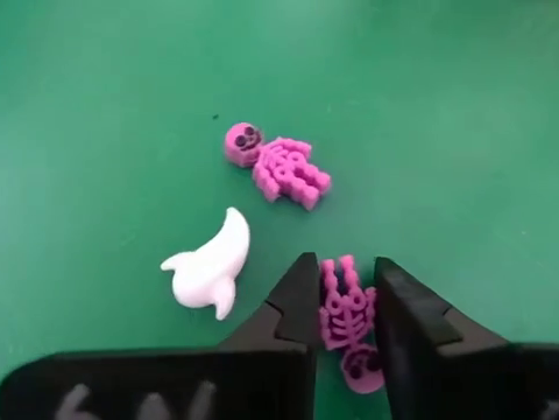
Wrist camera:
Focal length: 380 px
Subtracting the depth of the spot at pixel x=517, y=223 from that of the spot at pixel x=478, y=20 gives 2.6 centimeters.
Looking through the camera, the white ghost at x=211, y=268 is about 10.9 centimeters away.
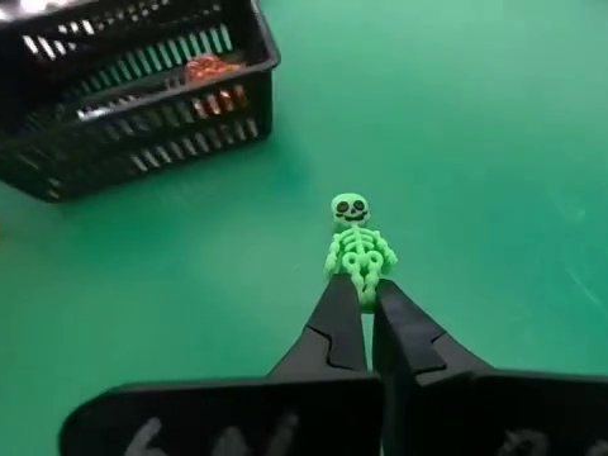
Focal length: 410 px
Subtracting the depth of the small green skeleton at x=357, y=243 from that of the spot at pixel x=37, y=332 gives 8.0 centimeters.
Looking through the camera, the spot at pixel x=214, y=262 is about 20.3 centimeters away.
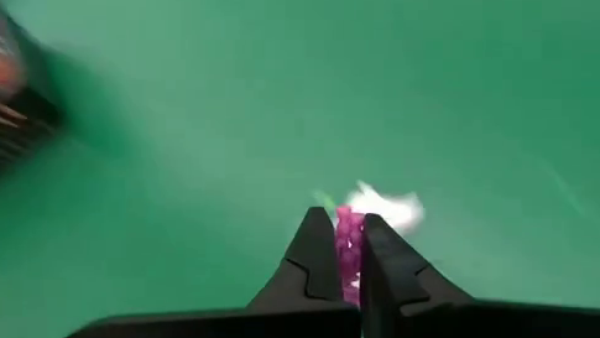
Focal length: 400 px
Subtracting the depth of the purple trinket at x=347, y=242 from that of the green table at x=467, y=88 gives 11.0 centimeters.
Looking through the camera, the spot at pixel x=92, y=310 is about 21.2 centimeters away.
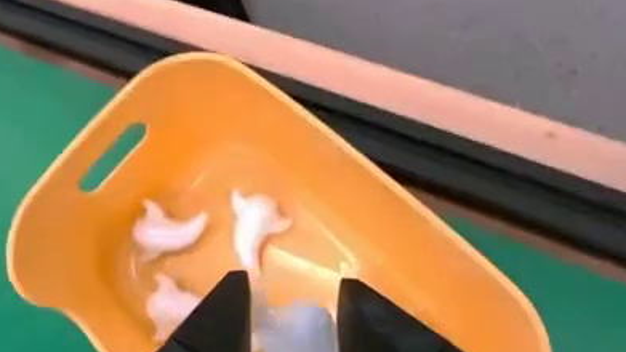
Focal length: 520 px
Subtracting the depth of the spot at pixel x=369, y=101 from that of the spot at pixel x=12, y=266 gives -7.0 centimeters.
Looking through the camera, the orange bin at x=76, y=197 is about 18.1 centimeters away.
